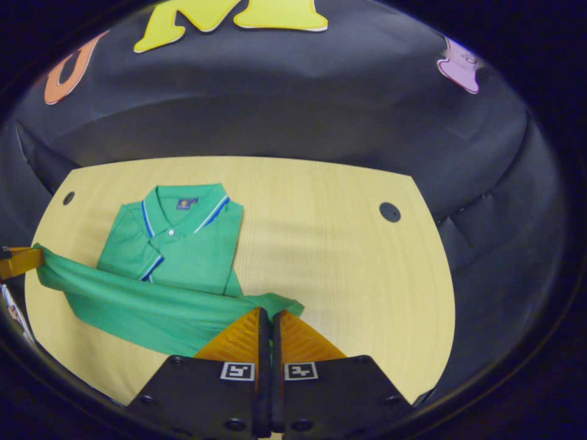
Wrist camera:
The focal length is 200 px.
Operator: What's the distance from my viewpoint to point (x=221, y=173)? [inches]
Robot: 16 in.
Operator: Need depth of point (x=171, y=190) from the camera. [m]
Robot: 0.34 m.
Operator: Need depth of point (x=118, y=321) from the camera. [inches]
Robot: 6 in.
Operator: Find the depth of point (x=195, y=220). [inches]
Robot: 12 in.
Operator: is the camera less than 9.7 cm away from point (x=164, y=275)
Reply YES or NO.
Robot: NO.
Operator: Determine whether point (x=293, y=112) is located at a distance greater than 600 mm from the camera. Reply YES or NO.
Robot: NO.
